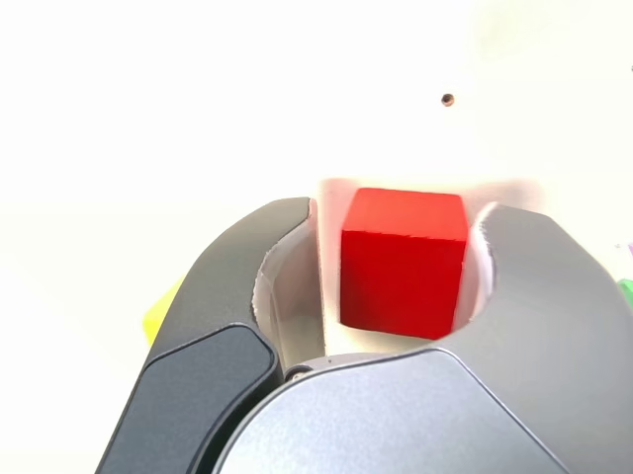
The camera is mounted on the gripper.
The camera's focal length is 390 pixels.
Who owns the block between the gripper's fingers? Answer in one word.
Unknown
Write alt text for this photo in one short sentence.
A red block sits between the grey fingers of a gripper above a bright white surface.
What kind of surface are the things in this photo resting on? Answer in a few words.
A plain white surface
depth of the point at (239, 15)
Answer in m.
0.137 metres
